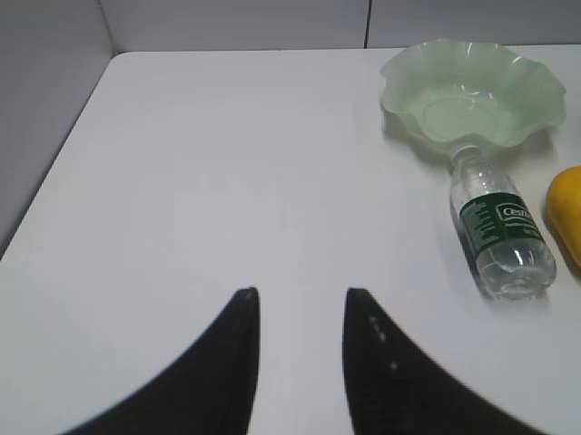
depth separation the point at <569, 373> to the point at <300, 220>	11 cm
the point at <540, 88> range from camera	54 cm
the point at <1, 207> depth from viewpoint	43 cm
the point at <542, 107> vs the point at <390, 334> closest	the point at <390, 334>
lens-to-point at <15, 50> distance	46 cm
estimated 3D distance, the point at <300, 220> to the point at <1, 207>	29 cm
